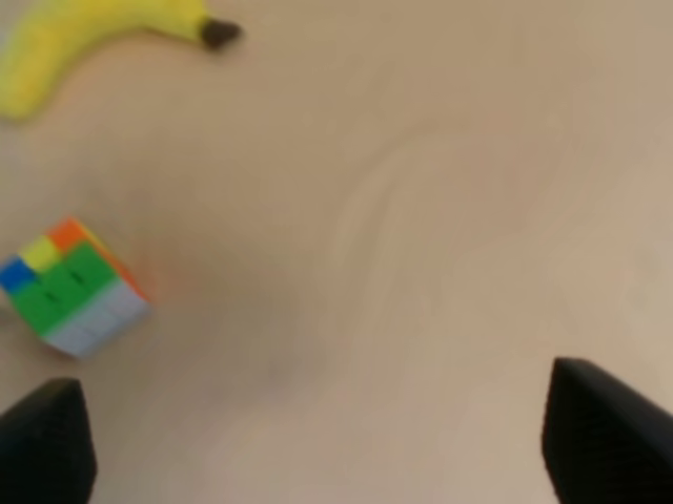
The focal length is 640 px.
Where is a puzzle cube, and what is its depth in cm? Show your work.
Location: (68, 289)
Edge pixels: (35, 239), (107, 339)
Apparent size = sqrt((107 - 35)**2 + (339 - 239)**2) = 123 px
Physical size ~ 7.5 cm
Distance from the camera = focal length * physical size / apparent size = 640 * 7.5 / 123 = 39.0 cm
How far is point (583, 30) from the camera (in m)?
0.48
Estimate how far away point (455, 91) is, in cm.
46.9
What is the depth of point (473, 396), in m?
0.40
